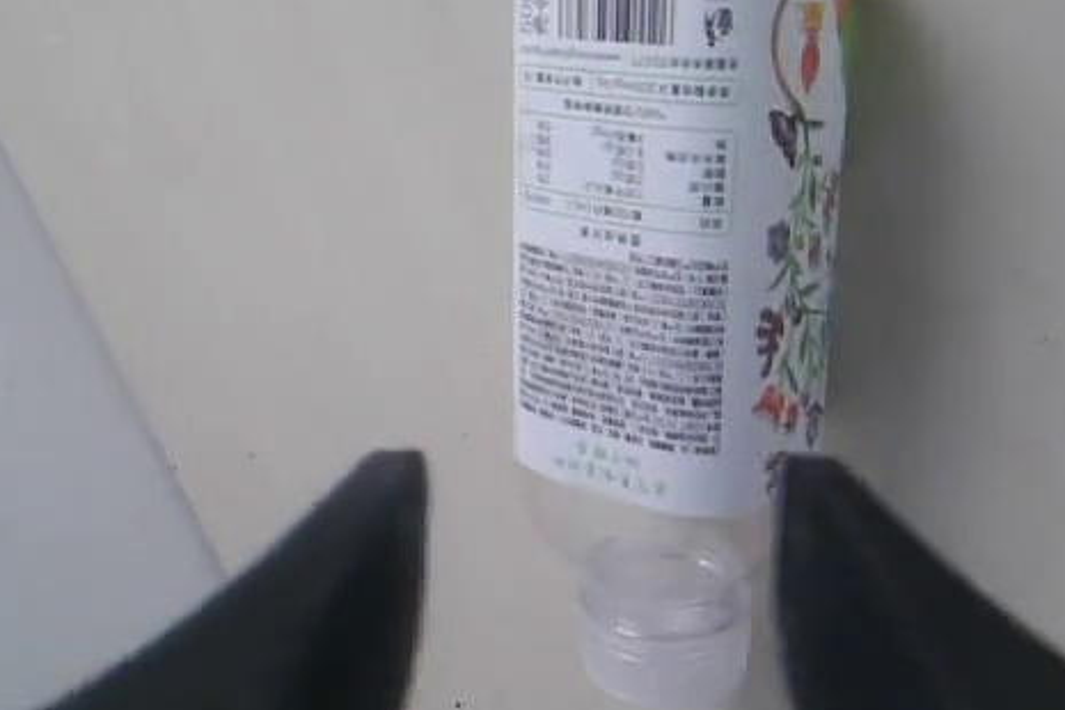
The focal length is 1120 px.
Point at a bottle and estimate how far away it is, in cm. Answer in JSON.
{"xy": [672, 243], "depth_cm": 21.1}
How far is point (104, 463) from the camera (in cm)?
39.9
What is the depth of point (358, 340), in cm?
34.6
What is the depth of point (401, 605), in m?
0.11
